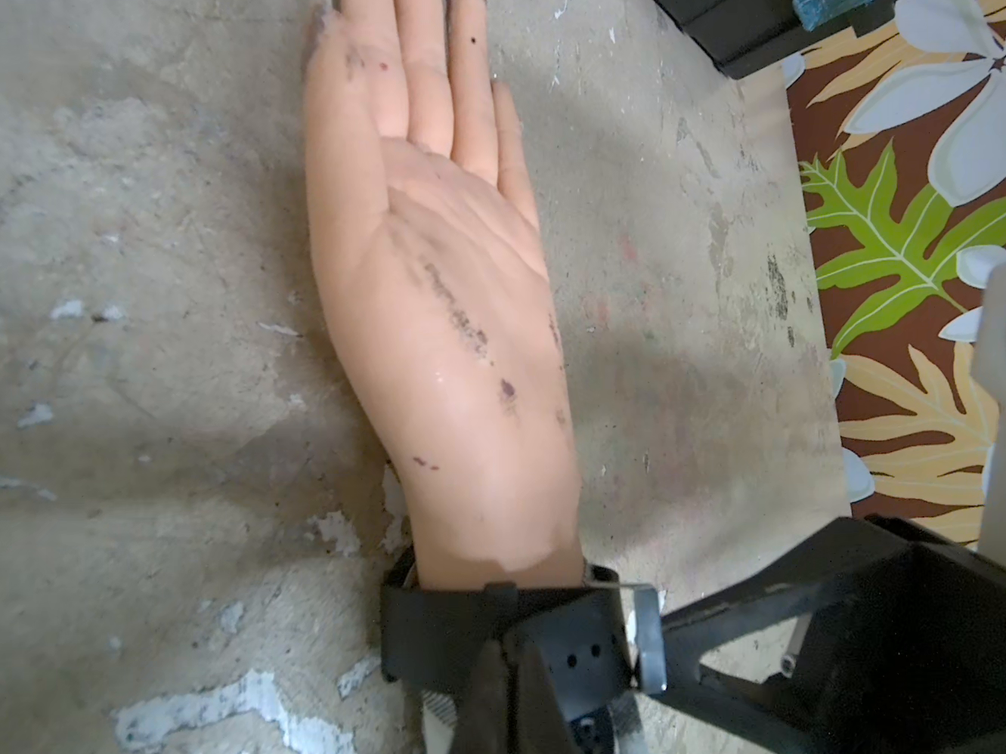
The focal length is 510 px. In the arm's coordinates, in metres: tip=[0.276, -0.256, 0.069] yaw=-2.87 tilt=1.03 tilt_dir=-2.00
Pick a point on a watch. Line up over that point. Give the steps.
Watch: pixel (444, 636)
Going straight down, the gripper lands at: (417, 649)
Gap right in the picture ≈ 0.003 m
Gap up in the picture ≈ 0.002 m
Picture right, in the arm's axes = (cos(yaw), sin(yaw)) = (cos(-2.87), sin(-2.87)) = (-0.963, -0.268)
Picture up, in the arm's axes = (-sin(yaw), cos(yaw)) = (0.268, -0.963)
Move = gap right × picture right + gap up × picture up = 0.003 × (-0.963, -0.268) + 0.002 × (0.268, -0.963) = (-0.002, -0.003) m
Target = tip + move = (0.276, -0.256) + (-0.002, -0.003) = (0.274, -0.259) m
Distance to move = √((-0.002)² + (-0.003)²) = 0.004 m
Lined up to begin with (within 0.02 m)? 0.004 < 0.02, so yes
